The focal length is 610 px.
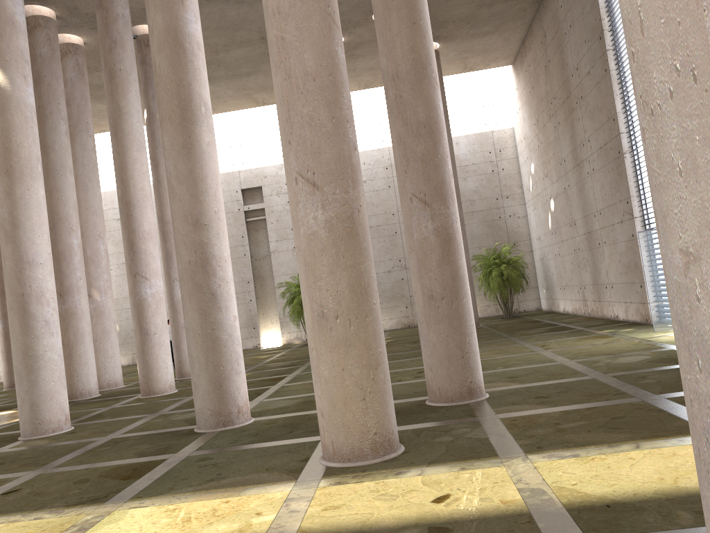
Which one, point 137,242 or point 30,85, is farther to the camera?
point 137,242

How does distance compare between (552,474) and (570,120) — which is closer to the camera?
(552,474)

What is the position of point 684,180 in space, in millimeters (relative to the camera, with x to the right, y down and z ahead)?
(1145, -300, 2135)

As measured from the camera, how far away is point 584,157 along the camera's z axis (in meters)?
18.2

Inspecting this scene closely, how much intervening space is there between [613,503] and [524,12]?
20.2 meters

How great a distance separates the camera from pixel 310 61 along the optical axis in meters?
6.16

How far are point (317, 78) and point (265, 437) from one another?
4.47 m

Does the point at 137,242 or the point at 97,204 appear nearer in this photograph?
the point at 137,242

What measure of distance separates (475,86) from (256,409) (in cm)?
2149

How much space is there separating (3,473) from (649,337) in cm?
1156

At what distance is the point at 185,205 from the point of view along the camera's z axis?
29.5ft

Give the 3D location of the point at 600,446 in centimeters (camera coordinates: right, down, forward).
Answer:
(217, 159, 544)

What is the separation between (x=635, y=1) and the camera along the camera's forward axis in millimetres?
2267

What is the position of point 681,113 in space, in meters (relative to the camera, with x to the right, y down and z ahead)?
(1.12, -0.53, 2.12)

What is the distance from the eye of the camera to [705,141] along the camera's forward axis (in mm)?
2051

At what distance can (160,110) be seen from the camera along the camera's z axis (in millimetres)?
9201

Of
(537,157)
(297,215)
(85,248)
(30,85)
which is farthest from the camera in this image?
(537,157)

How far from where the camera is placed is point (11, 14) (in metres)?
11.0

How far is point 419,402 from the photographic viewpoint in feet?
29.0

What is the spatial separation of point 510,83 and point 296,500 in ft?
81.8

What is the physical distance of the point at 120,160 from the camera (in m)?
14.6

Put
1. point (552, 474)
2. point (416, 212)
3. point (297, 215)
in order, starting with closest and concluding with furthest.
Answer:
1. point (552, 474)
2. point (297, 215)
3. point (416, 212)

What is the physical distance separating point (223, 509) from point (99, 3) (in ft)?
45.3
